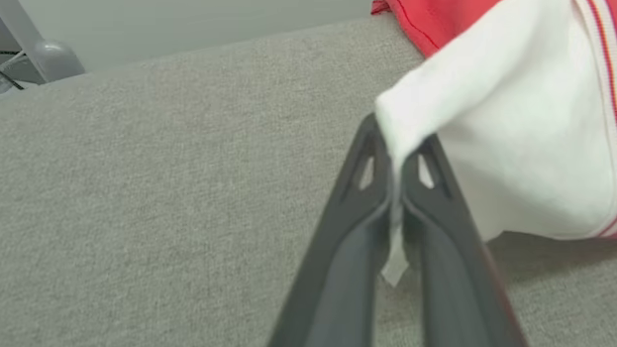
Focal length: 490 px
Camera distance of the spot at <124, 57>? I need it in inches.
It's about 23.5 in away.
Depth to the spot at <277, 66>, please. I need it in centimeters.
Maybe 30.1 cm.
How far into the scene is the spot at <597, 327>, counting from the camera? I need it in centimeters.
16.9 cm from the camera.
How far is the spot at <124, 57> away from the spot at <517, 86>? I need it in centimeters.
The distance is about 55.8 cm.
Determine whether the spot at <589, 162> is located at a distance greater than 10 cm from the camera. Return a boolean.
True
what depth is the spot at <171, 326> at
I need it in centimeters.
Around 20.3 cm.
